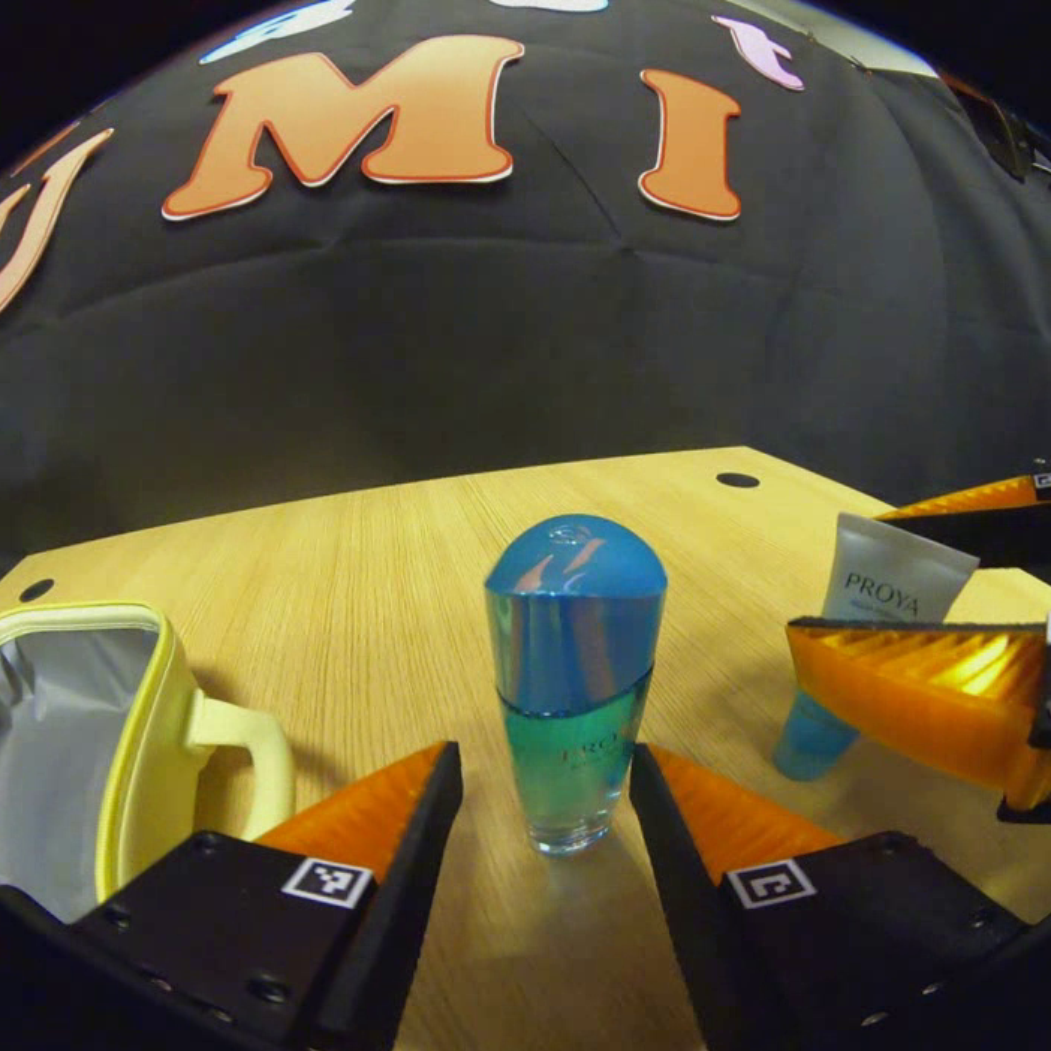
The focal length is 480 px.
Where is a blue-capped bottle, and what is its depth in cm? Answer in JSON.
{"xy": [580, 581], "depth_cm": 9.1}
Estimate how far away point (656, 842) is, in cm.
9.8
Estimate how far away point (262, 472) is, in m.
0.489
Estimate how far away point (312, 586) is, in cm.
37.3
